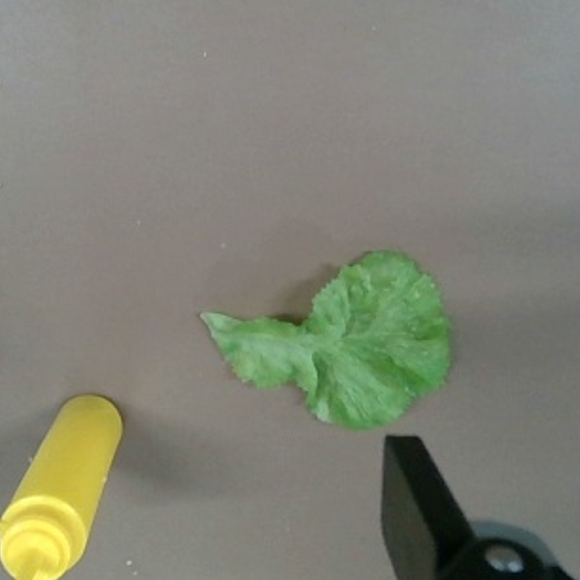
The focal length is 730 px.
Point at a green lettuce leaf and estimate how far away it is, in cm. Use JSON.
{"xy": [367, 352], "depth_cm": 50.5}
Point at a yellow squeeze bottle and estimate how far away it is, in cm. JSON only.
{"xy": [44, 524], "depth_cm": 37.9}
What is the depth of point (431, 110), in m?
0.494
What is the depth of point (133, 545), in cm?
54.0
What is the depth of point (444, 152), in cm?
49.8
